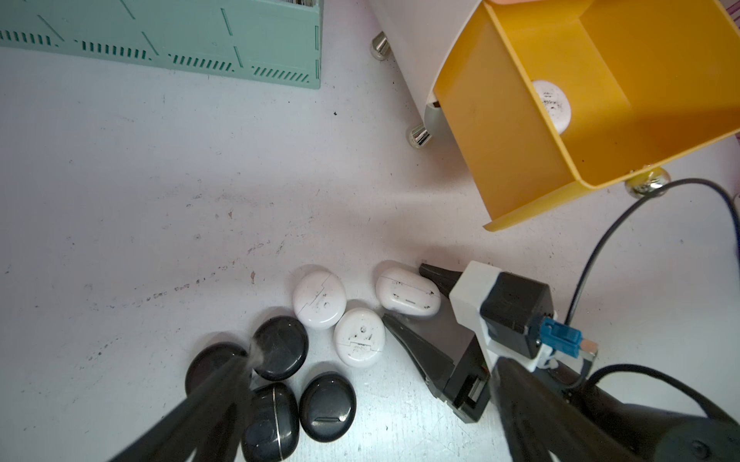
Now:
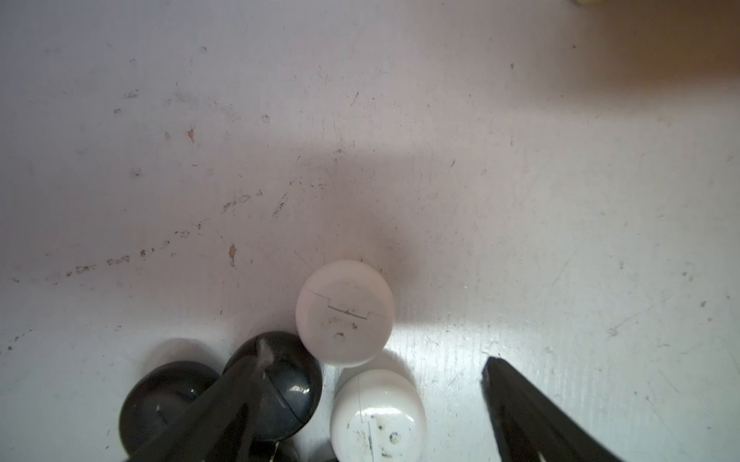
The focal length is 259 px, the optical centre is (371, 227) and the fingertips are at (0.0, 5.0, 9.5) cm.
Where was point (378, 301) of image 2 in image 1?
[338, 287]
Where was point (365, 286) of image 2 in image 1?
[331, 283]
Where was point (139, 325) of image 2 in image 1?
[192, 326]
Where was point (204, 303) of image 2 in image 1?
[235, 308]
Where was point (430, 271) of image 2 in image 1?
[364, 273]
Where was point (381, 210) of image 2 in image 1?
[335, 245]
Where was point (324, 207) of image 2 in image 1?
[304, 246]
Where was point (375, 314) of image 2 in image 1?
[337, 294]
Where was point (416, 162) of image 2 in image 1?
[351, 220]
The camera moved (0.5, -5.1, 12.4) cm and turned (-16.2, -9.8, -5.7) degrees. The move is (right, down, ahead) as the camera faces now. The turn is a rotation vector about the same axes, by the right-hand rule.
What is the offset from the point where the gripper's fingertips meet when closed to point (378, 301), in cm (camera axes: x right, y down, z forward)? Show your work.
Same point in image 1: (338, 287)
Lens distortion: small
Corrected for the turn = (338, 287) rotated by (16.2, 9.8, 5.7) degrees = (381, 211)
Shift in y = 211 - 301 = -90 px
Pixels from centre = 211 - 227 = -16 px
Depth = (focal length * move down - pixels from centre * move ahead) / shift = (259 * (-5.1) - (-16) * 12.4) / (-90) = (-1320.9 - (-198.4)) / (-90) = -1122.5 / (-90) = 12.5 cm
Right of the camera ~ 0.4 cm
Down from the camera ~ 3.3 cm
Offset = (right, down, depth) - fingertips = (0.4, 3.3, 12.5) - (0.0, 5.0, 9.5) = (0.4, -1.7, 3.0) cm
Between the fingers? no
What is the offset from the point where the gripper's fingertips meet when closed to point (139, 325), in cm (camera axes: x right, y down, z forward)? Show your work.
Same point in image 1: (192, 326)
Lens distortion: small
Corrected for the turn = (192, 326) rotated by (16.2, 9.8, 5.7) degrees = (254, 230)
Shift in x = 254 - 139 = 115 px
Pixels from centre = 254 - 371 = -117 px
Depth = (focal length * move right - pixels from centre * move ahead) / shift = (259 * 0.5 - (-117) * 12.4) / 115 = (129.5 - (-1450.8)) / 115 = 1580.3 / 115 = 13.7 cm
Right of the camera ~ -12.3 cm
Down from the camera ~ 4.9 cm
Offset = (right, down, depth) - fingertips = (-12.3, 4.9, 13.7) - (0.0, 5.0, 9.5) = (-12.3, -0.1, 4.2) cm
Between the fingers? no
